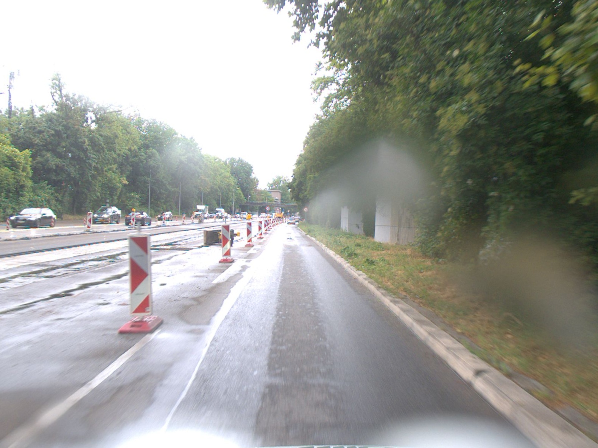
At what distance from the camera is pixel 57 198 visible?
63289mm

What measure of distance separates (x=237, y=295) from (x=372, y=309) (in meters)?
3.17

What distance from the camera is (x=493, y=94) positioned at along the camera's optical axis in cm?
771

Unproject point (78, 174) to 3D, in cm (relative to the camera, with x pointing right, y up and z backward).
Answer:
(-2273, 483, -6351)

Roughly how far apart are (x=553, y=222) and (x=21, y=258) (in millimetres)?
16815

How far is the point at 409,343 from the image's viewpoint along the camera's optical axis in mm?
7515

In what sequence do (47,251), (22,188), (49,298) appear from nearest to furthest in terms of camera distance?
(49,298) → (47,251) → (22,188)

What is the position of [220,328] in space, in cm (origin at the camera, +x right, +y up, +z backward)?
(-109, -139, -855)

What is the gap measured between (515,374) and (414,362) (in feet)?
4.22

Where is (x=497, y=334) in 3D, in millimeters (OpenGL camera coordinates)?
(2421, -1287, -7402)

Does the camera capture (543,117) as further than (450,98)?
No

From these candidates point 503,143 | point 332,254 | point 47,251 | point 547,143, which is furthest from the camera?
point 332,254

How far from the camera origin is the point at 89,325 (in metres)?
8.55

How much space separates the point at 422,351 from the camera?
7.16m

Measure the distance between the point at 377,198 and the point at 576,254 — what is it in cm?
3123

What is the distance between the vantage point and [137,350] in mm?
6976

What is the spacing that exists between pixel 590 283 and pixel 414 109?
138 inches

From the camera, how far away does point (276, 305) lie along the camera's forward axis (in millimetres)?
10657

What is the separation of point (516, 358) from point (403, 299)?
440 centimetres

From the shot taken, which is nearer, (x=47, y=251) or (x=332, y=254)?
(x=47, y=251)

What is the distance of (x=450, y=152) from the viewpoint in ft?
27.4

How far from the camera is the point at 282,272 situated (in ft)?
57.3

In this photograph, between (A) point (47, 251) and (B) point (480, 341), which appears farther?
(A) point (47, 251)
